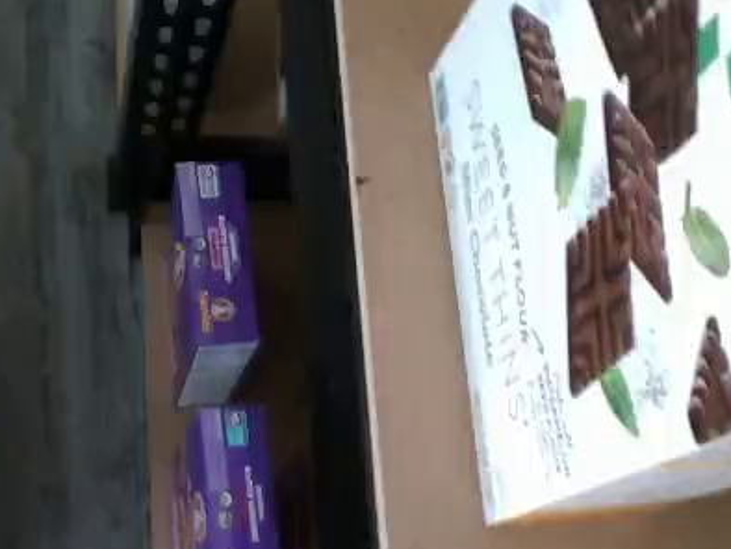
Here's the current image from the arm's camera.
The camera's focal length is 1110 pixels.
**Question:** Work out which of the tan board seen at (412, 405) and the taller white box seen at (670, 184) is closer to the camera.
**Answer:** The taller white box, I think.

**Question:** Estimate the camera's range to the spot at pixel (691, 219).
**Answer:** Roughly 20.5 centimetres from the viewpoint.

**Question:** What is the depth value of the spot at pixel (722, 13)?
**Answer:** Somewhere near 19.7 centimetres.

